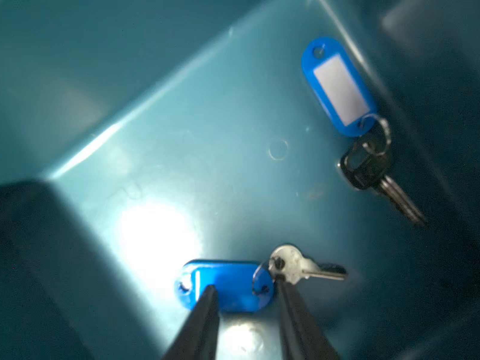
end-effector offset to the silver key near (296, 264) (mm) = right by 24, up by 9, forward by 10
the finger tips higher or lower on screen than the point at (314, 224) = lower
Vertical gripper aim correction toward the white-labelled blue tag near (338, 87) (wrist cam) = up
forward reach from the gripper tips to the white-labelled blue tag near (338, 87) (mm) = 47
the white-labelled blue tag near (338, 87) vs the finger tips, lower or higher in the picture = higher
